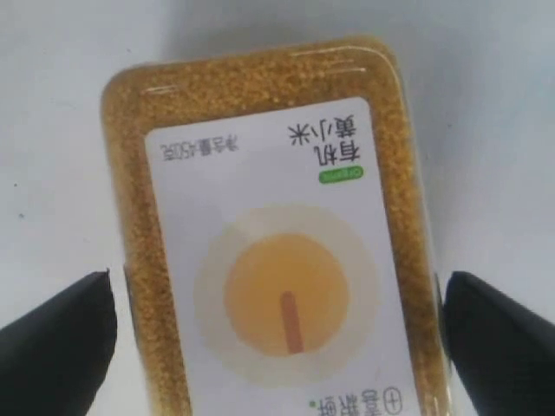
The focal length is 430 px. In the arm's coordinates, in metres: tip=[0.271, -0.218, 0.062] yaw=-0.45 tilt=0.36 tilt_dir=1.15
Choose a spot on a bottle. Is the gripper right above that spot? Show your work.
Bottle: pixel (277, 208)
Going straight down, the gripper lands at: (281, 302)
Offset right in the picture ≈ -0.001 m
Offset up in the picture ≈ 0.026 m
Picture right, in the arm's axes = (cos(yaw), sin(yaw)) = (cos(-0.45), sin(-0.45)) = (0.900, -0.435)
Picture up, in the arm's axes = (-sin(yaw), cos(yaw)) = (0.435, 0.900)
Move = offset right × picture right + offset up × picture up = -0.001 × (0.900, -0.435) + 0.026 × (0.435, 0.900) = (0.010, 0.024) m
New position = tip + move = (0.271, -0.218) + (0.010, 0.024) = (0.281, -0.194) m
Distance to move = √(0.010² + 0.024²) = 0.026 m
Lined up (within 0.02 m)? 0.026 ≥ 0.02, so no
